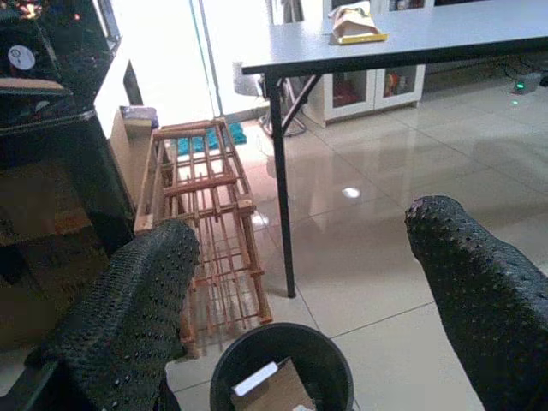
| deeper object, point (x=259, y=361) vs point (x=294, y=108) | point (x=294, y=108) |
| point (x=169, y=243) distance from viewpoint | 8.4 cm |
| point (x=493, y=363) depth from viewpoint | 6.2 cm |
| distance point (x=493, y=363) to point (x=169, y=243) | 7.1 cm |
